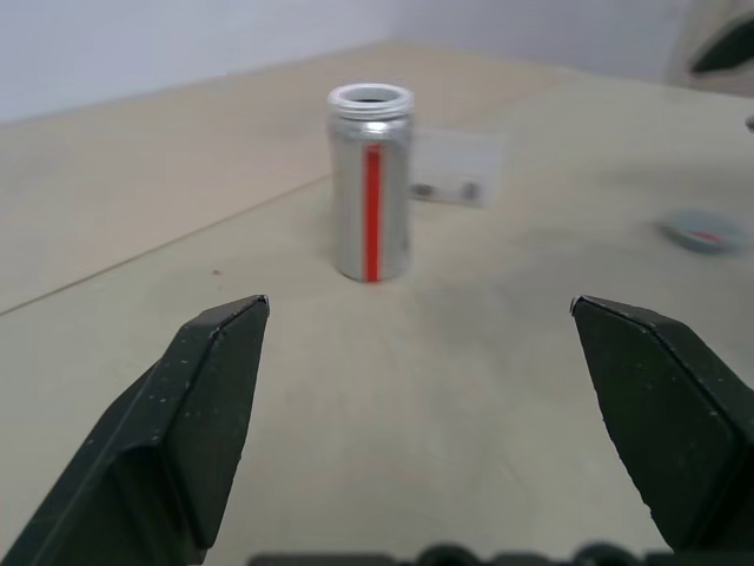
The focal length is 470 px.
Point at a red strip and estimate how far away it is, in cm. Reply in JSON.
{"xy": [372, 153], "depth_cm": 25.5}
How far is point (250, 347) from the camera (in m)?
0.090
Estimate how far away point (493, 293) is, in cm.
28.7
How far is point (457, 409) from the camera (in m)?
0.216
